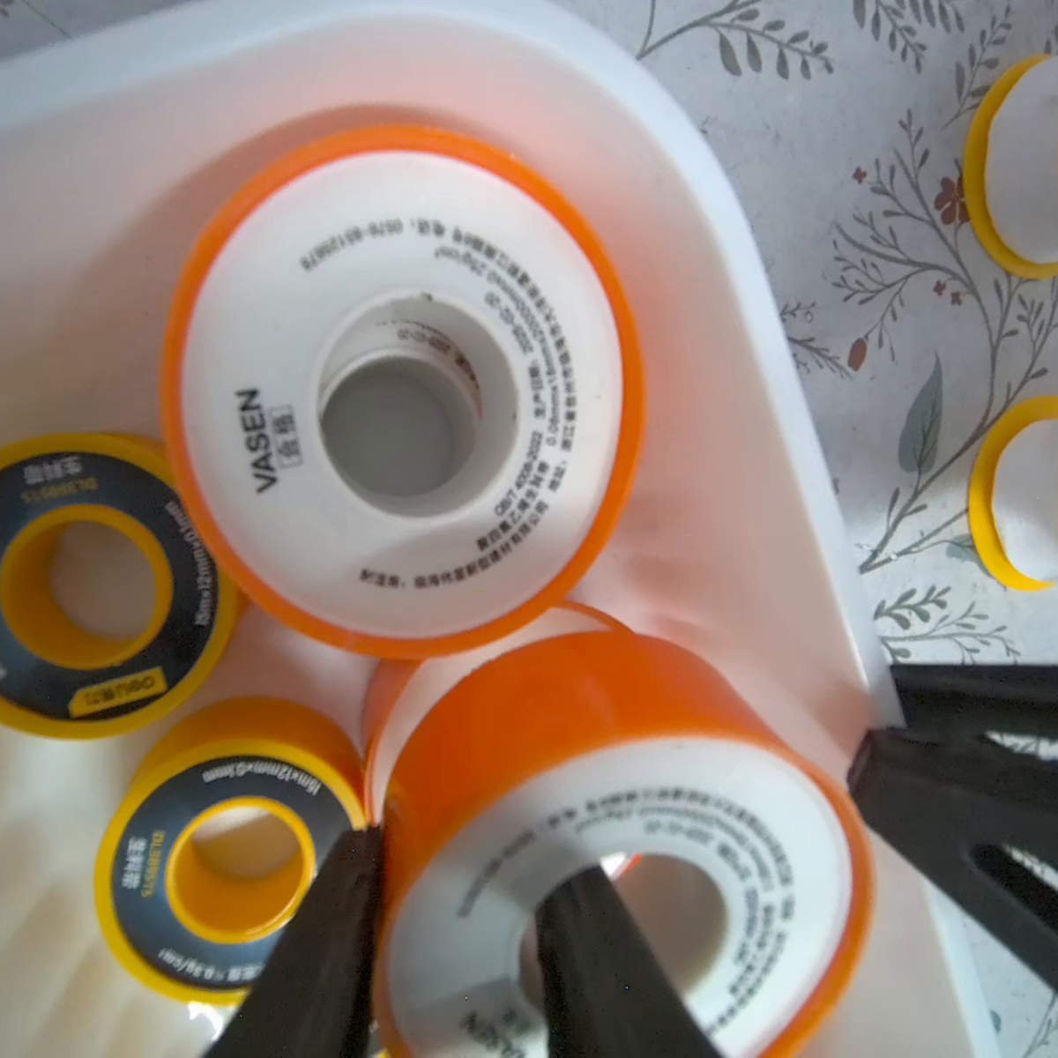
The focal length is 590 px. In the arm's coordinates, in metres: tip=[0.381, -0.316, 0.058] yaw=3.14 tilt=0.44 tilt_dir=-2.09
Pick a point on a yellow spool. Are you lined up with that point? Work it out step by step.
Yellow spool: pixel (189, 920)
Where the gripper would land: (475, 859)
Gap right in the picture ≈ -0.052 m
Gap up in the picture ≈ -0.026 m
Picture right, in the arm's axes = (cos(yaw), sin(yaw)) = (cos(3.14), sin(3.14)) = (-1.000, 0.002)
Picture up, in the arm's axes = (-sin(yaw), cos(yaw)) = (-0.002, -1.000)
Move = gap right × picture right + gap up × picture up = -0.052 × (-1.000, 0.002) + (-0.026) × (-0.002, -1.000) = (0.052, 0.026) m
New position = tip + move = (0.381, -0.316) + (0.052, 0.026) = (0.433, -0.290) m
Length of the move = √(0.052² + 0.026²) = 0.058 m
Lined up (within 0.02 m)? 0.058 ≥ 0.02, so no
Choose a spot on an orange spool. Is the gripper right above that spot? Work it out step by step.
Orange spool: pixel (594, 747)
Where the gripper would land: (475, 859)
Gap right in the picture ≈ 0.008 m
Gap up in the picture ≈ 0.028 m
Picture right, in the arm's axes = (cos(yaw), sin(yaw)) = (cos(3.14), sin(3.14)) = (-1.000, 0.002)
Picture up, in the arm's axes = (-sin(yaw), cos(yaw)) = (-0.002, -1.000)
Move = gap right × picture right + gap up × picture up = 0.008 × (-1.000, 0.002) + 0.028 × (-0.002, -1.000) = (-0.008, -0.028) m
New position = tip + move = (0.381, -0.316) + (-0.008, -0.028) = (0.373, -0.344) m
Length of the move = √((-0.008)² + (-0.028)²) = 0.029 m
Lined up (within 0.02 m)? 0.029 ≥ 0.02, so no
